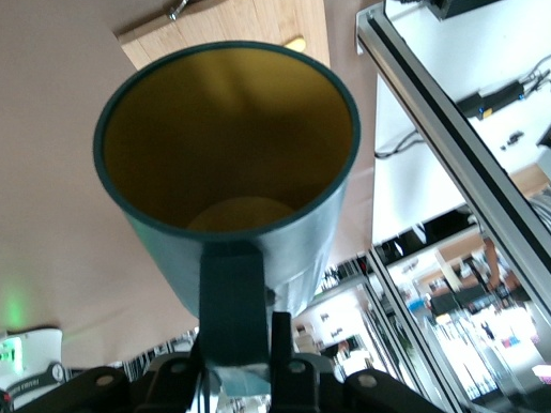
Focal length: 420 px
the spot at (105, 319) z-depth ... 120.0 centimetres
camera range to the spot at (59, 277) ... 87.5 centimetres
depth reading for the spot at (72, 269) ... 86.4 centimetres
sensor-to-spot at (265, 162) distance ... 18.9 centimetres
